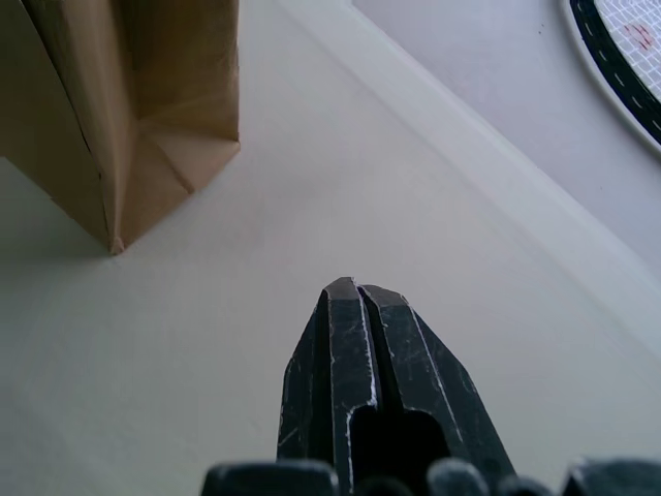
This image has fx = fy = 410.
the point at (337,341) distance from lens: 6.7 centimeters
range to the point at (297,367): 6.6 centimeters
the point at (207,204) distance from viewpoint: 21.1 centimeters
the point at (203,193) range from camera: 21.3 centimeters
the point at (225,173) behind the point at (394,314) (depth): 14.6 centimeters
